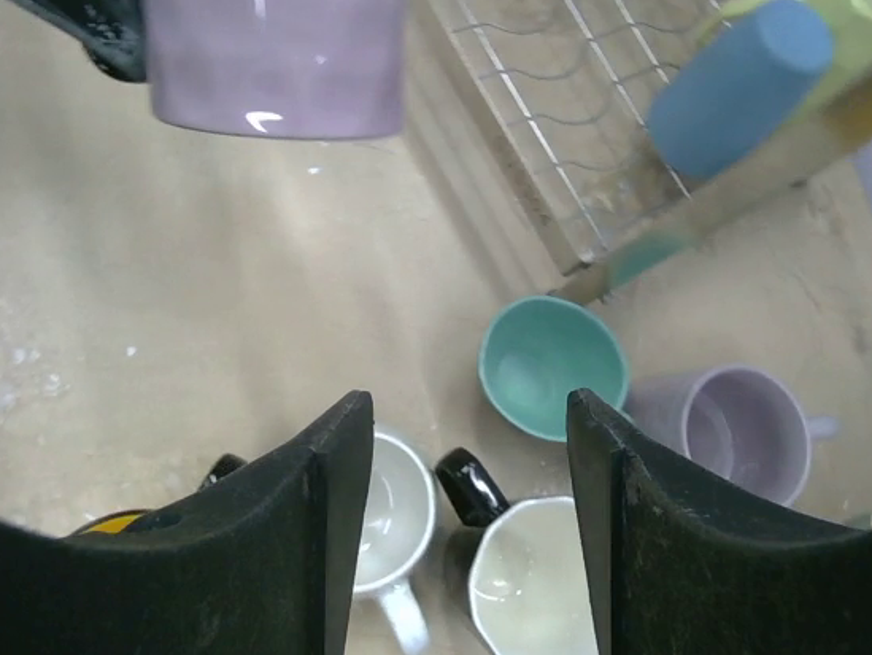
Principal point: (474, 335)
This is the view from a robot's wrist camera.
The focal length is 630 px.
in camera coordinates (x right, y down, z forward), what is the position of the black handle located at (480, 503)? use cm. (0.3, 8.2, 30.6)
